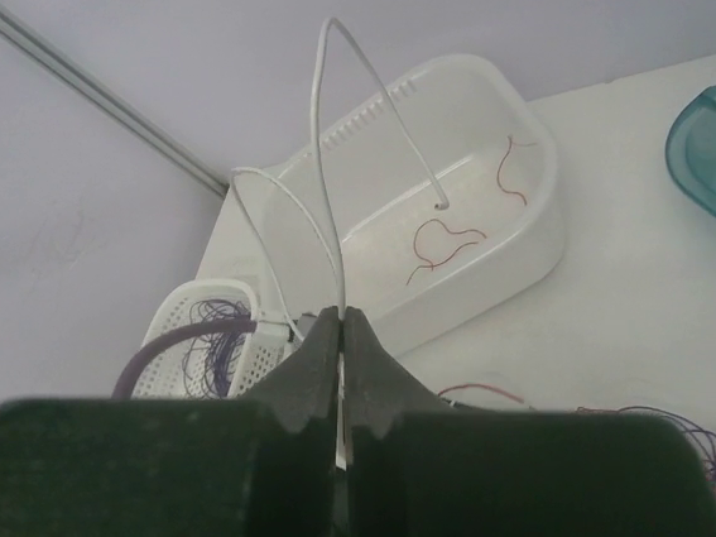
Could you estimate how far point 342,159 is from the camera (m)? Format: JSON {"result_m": 0.655}
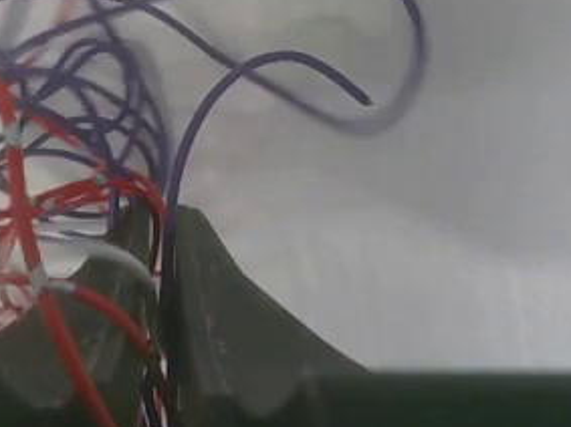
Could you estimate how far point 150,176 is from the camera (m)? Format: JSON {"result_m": 0.183}
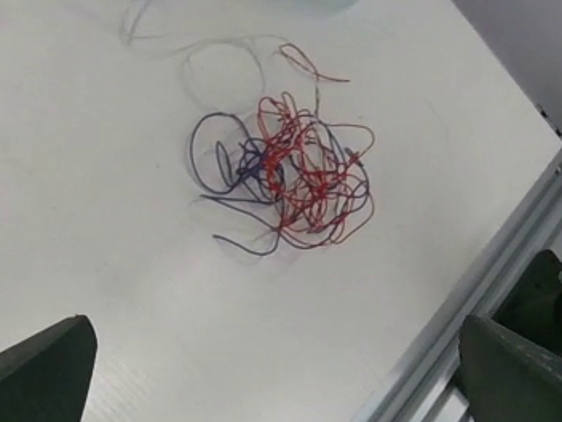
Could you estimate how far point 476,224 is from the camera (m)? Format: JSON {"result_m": 0.638}
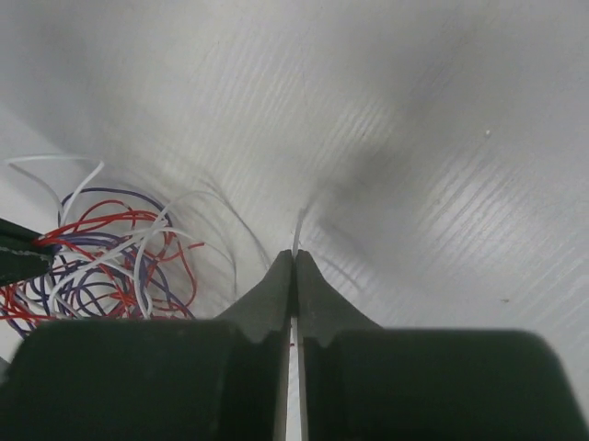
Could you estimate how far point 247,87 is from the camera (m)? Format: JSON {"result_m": 0.172}
